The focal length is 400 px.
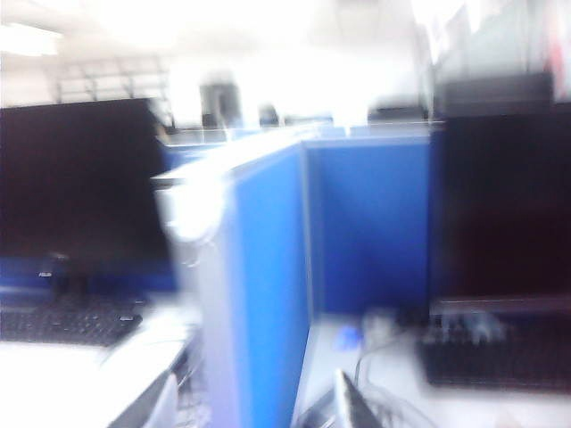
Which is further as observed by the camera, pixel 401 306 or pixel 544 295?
pixel 401 306

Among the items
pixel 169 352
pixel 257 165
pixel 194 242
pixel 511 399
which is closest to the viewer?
pixel 194 242

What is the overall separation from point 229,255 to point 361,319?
0.69 m

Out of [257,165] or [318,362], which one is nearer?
[257,165]

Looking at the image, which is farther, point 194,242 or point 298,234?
point 298,234

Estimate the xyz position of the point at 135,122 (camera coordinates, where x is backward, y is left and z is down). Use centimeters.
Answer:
(-80.2, 31.1, -18.3)

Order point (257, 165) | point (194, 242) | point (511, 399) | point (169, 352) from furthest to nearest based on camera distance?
point (169, 352), point (511, 399), point (257, 165), point (194, 242)

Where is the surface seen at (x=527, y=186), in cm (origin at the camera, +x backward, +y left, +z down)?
(-68.6, -39.5, -4.8)

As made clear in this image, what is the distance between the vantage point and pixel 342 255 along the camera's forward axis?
957 millimetres

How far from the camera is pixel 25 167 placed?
87.9 cm

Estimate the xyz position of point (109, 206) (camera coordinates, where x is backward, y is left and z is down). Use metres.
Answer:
(-0.883, 0.399, -0.019)

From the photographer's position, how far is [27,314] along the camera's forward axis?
1.10m

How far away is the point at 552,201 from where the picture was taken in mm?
692

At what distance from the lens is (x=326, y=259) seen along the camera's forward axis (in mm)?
964

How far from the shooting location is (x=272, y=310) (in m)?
0.56

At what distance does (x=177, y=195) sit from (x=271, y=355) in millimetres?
309

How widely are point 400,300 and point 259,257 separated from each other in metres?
0.58

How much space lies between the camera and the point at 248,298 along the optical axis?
17.20 inches

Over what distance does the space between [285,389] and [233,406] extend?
27.9 centimetres

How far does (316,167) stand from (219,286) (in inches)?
23.35

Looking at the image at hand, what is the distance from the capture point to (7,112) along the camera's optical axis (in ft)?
2.75

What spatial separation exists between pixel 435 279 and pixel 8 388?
86.1 cm

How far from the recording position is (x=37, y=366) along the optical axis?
88.4 cm
